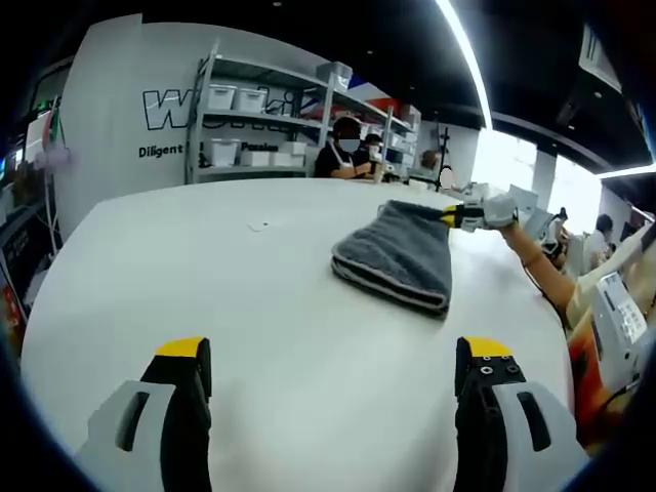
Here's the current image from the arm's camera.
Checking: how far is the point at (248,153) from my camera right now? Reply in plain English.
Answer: The point at (248,153) sits about 81.7 inches away.
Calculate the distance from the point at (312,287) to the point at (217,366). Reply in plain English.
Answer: ~5.7 inches
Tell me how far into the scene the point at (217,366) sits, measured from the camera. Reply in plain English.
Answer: Roughly 5.3 inches from the viewpoint.
